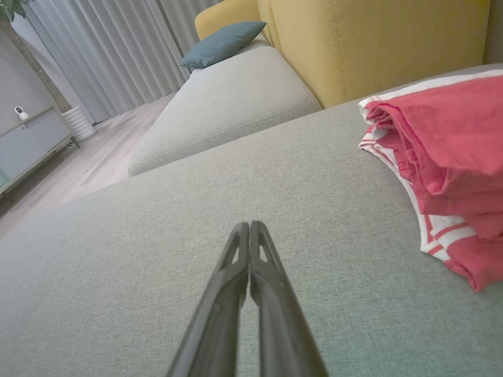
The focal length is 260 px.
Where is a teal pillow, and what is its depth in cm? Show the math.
Location: (219, 46)
Endpoints: (185, 66), (260, 22)
Apparent size = √((260 - 185)² + (66 - 22)²) = 87 px
True size ≈ 54.8 cm
Depth = focal length × true size / apparent size = 260 × 54.8 / 87 = 163.8 cm
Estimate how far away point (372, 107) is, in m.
0.213
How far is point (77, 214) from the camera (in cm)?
45.2
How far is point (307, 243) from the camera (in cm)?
22.0
